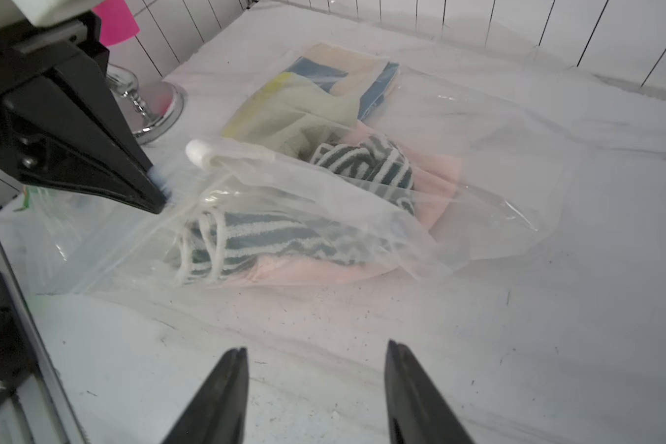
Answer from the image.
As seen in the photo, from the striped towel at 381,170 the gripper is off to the left.
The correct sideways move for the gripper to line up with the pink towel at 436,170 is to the right.
